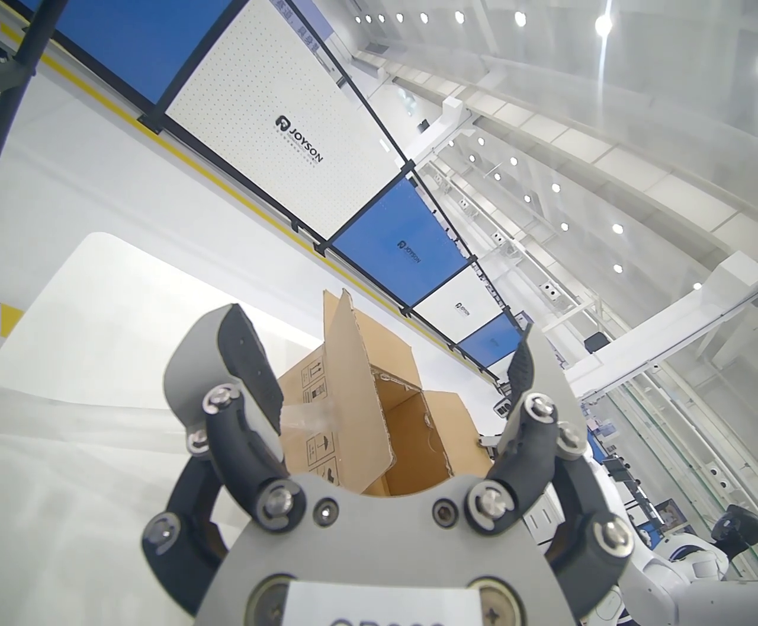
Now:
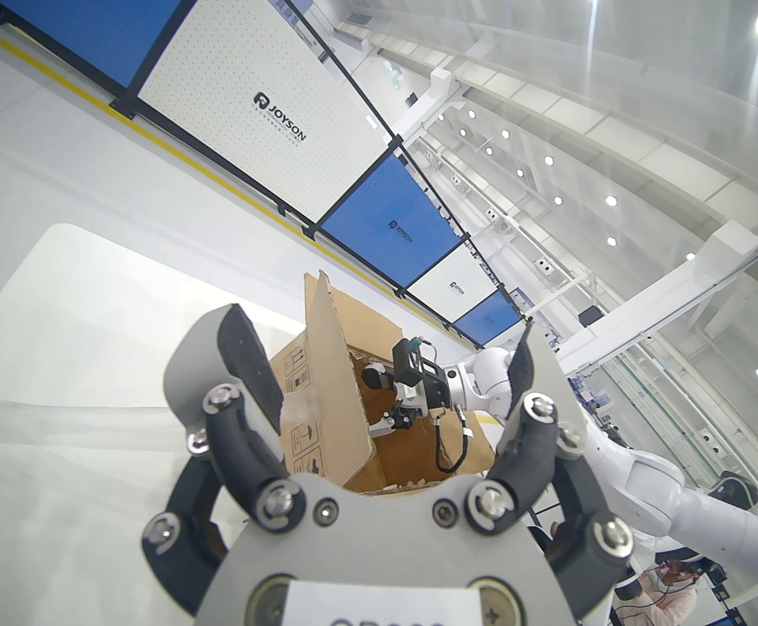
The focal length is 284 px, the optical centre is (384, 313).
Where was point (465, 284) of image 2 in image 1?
[471, 306]
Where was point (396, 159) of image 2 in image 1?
[407, 181]
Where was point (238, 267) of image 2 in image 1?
[251, 279]
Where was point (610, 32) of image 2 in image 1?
[619, 66]
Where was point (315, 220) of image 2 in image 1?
[326, 238]
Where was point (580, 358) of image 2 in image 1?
[585, 385]
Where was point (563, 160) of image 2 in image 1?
[570, 188]
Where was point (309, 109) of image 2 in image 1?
[327, 133]
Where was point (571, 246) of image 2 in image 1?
[577, 272]
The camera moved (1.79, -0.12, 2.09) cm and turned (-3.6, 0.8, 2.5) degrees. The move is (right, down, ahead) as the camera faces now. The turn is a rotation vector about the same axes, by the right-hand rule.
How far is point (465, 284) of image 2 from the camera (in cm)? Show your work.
Match in image 1: (471, 306)
Lens distortion: small
Corrected for the turn = (471, 306) rotated by (3.6, -0.8, -2.5) degrees = (466, 284)
Disparity in x = 466 - 465 = 1 px, too small to triangulate
Depth by eye ≈ 384.1 cm
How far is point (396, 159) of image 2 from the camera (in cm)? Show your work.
Match in image 1: (407, 181)
Lens distortion: small
Corrected for the turn = (407, 181) rotated by (3.6, -0.8, -2.5) degrees = (397, 158)
Disparity in x = 397 - 396 = 1 px, too small to triangulate
Depth by eye ≈ 243.4 cm
